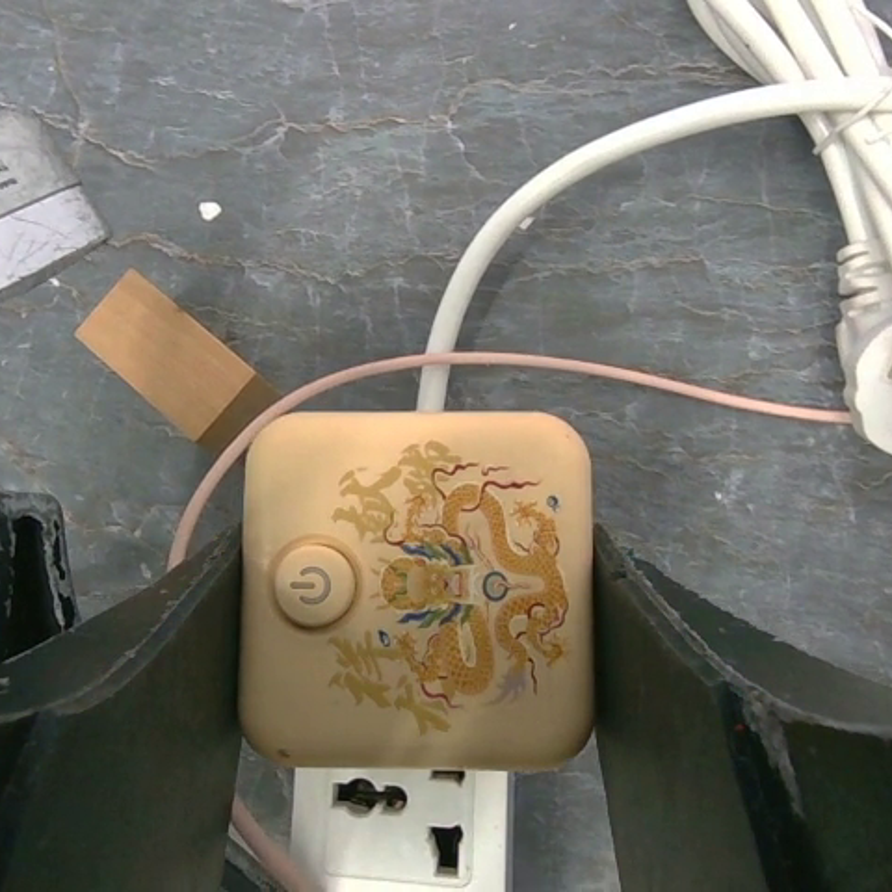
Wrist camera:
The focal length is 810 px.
**Which should a helper touch first if told to work through the objects from left to right in this photo, the wooden block at (x=175, y=381) or the beige cube plug?**
the wooden block

**Suppose something hits the wooden block at (x=175, y=381) on the side opposite the beige cube plug. Does the wooden block at (x=175, y=381) move left or right in the image?**
right

**Suppose a depth-based mist overlay is applied to the picture. Which of the beige cube plug or the wooden block at (x=175, y=381) would be hidden more by the mist?**
the wooden block

